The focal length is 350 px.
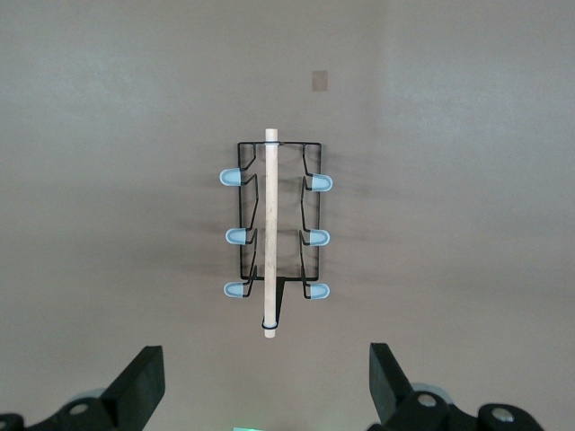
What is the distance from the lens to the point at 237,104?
1.765ft

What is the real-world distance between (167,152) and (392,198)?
369 millimetres

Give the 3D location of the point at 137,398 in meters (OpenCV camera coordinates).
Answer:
(-0.055, 0.064, 0.124)

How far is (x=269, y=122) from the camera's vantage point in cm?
54.2

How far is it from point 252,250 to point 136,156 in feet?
0.79

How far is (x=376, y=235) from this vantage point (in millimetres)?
574

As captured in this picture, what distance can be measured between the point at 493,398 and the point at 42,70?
94.5cm

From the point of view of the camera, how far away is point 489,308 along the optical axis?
0.59 m

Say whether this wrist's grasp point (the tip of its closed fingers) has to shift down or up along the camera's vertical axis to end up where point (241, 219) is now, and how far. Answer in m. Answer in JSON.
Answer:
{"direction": "up", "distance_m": 0.062}

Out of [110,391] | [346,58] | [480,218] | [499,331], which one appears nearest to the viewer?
[110,391]

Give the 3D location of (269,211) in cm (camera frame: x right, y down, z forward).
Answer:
(-2.4, -0.9, 39.7)

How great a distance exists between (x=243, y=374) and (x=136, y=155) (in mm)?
429

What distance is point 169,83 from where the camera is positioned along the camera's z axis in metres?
0.54

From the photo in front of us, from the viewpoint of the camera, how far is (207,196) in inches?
22.45

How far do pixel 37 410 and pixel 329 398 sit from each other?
56.3cm

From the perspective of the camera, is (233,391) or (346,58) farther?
(233,391)

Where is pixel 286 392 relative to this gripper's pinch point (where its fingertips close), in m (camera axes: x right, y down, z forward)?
(0.003, 0.259, 0.478)

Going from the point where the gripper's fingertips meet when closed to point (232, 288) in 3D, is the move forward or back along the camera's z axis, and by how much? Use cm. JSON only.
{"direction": "forward", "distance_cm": 28.3}

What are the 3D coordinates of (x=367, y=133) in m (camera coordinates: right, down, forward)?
(0.119, -0.134, 0.541)

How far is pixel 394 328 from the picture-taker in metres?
0.61

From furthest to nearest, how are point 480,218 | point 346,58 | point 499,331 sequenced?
point 499,331
point 480,218
point 346,58

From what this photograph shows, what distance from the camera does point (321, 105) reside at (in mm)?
534

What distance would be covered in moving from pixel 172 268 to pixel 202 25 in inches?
15.39

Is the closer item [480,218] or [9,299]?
[480,218]

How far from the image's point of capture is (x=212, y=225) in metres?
0.58

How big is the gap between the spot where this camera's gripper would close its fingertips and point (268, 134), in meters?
0.26

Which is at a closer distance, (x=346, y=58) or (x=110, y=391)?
(x=110, y=391)
